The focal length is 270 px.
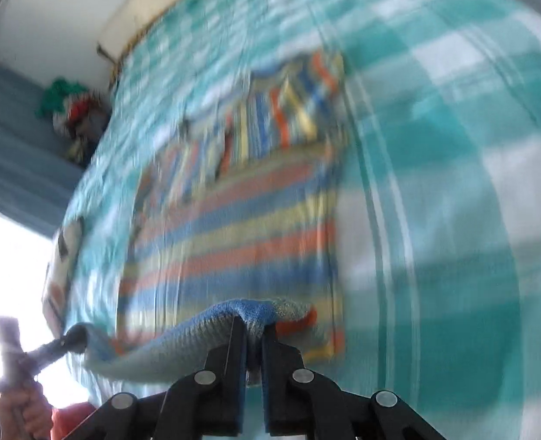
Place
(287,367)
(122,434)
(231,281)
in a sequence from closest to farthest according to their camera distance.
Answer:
1. (122,434)
2. (287,367)
3. (231,281)

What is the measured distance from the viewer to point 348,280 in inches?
7.40

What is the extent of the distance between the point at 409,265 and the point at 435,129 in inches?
4.90

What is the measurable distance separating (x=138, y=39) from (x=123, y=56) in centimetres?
19.1

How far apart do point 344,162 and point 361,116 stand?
0.062 m

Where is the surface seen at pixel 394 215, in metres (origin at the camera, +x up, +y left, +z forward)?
(0.006, -0.094, 0.187)

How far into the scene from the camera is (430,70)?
0.216 meters

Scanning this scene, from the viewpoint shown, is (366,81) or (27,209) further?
(27,209)

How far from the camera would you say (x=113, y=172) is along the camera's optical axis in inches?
29.76

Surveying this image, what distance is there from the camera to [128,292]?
0.373 metres

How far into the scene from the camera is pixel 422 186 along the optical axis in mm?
182

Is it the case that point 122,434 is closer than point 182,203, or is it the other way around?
point 122,434

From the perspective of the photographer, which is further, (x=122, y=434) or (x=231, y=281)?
(x=231, y=281)

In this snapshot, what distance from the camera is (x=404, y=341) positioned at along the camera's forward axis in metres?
0.144

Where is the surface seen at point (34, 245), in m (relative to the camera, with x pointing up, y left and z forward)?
(-0.130, 1.932, 1.560)

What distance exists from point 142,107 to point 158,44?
61.4 centimetres

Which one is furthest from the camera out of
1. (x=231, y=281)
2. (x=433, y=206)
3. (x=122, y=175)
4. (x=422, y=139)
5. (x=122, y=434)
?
(x=122, y=175)

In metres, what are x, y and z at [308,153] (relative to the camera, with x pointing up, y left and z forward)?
(0.067, -0.039, 0.265)

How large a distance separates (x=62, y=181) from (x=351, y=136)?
2.173 m

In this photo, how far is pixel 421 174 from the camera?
186 millimetres

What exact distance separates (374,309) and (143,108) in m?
1.085

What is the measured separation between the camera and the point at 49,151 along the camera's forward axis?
1640 mm

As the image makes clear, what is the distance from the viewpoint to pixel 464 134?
17.2cm
